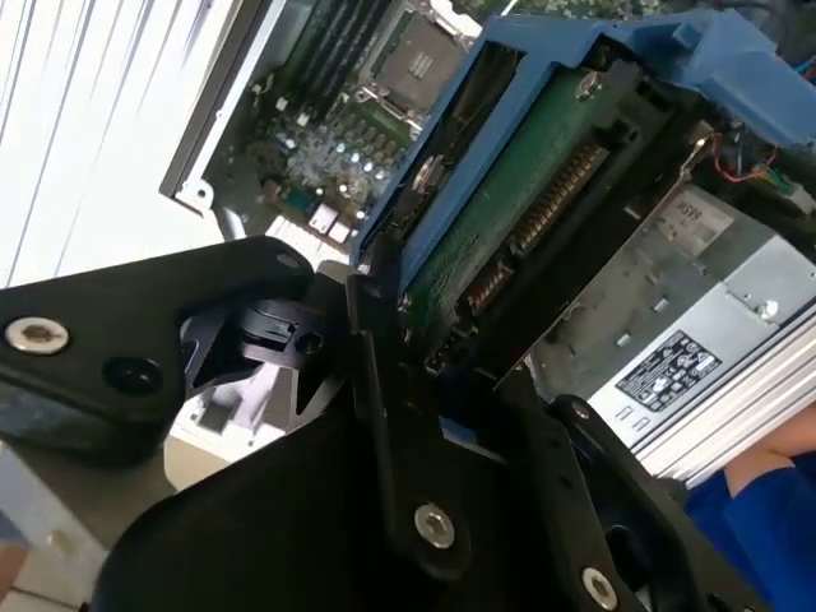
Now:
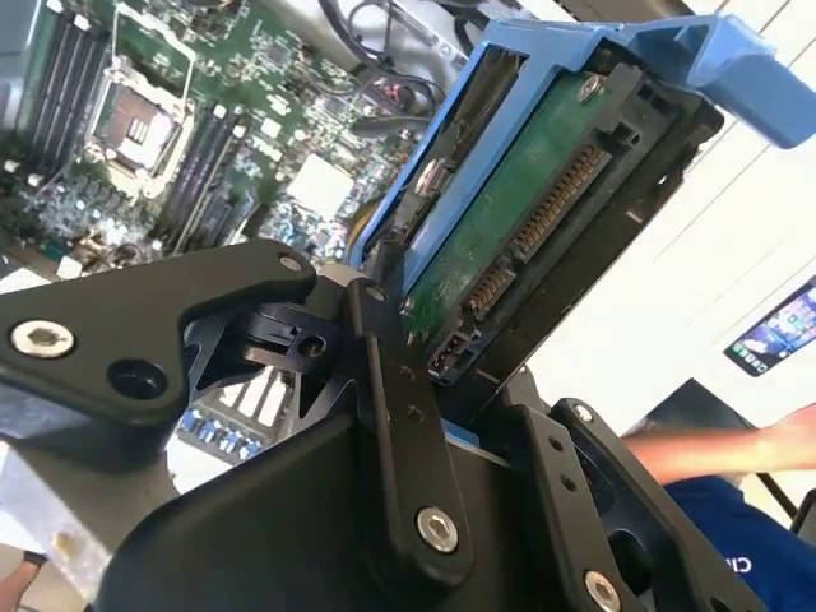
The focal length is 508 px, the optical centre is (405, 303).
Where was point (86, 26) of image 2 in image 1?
out of view
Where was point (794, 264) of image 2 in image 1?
out of view
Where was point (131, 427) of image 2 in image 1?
on the gripper
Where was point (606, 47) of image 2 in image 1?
on the gripper
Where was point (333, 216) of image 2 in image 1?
hidden
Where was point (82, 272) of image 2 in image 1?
[332, 222]
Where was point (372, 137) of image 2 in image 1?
hidden
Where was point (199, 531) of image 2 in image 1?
on the gripper
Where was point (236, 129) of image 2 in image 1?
hidden
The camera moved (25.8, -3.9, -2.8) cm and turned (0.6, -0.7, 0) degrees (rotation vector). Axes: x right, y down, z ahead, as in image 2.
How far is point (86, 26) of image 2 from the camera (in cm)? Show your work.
In image 1: out of view, so can't triangulate
Depth by eye ≈ 40.8 cm
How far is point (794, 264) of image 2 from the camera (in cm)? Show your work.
In image 1: out of view, so can't triangulate
Depth by eye ≈ 52.1 cm
